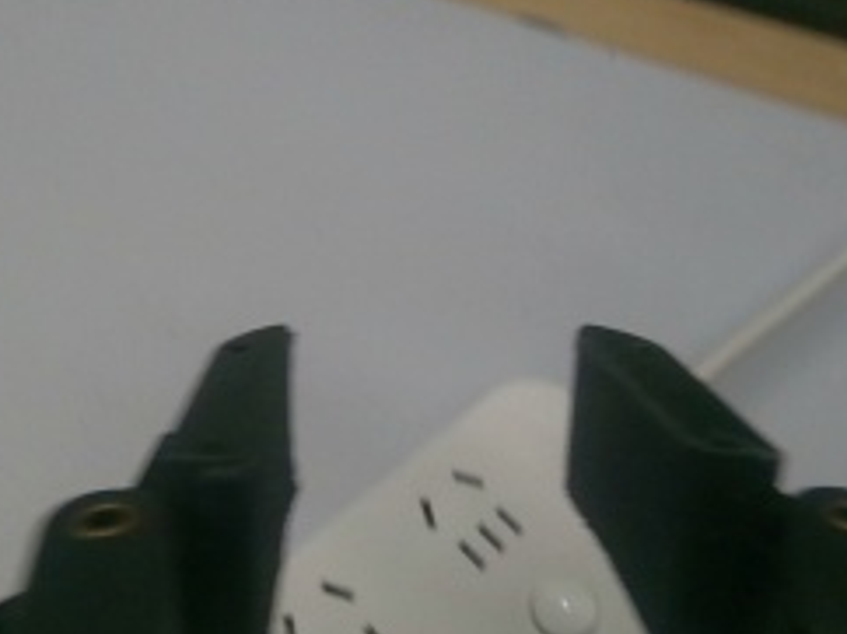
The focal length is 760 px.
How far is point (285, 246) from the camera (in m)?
0.27
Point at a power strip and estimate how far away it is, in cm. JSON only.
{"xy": [460, 628], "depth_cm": 16.5}
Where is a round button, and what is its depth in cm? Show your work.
Location: (561, 604)
Edge pixels: (533, 612), (596, 612)
Size in pixels = 596 − 533 = 63 px
Actual size ≈ 1.4 cm
Depth = focal length × actual size ÷ size in pixels = 760 × 1.4 ÷ 63 = 16.9 cm
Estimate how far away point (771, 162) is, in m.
0.30
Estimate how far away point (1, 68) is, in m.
0.34
